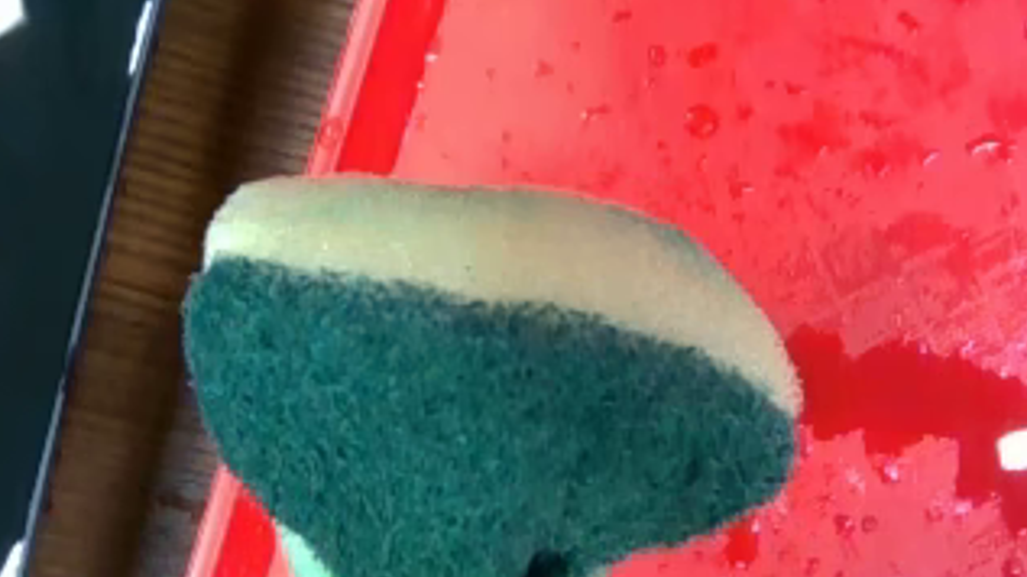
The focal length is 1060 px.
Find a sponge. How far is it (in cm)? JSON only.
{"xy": [497, 377], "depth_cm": 8.2}
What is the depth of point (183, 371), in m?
0.184
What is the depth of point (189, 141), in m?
0.177
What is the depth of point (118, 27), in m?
0.171
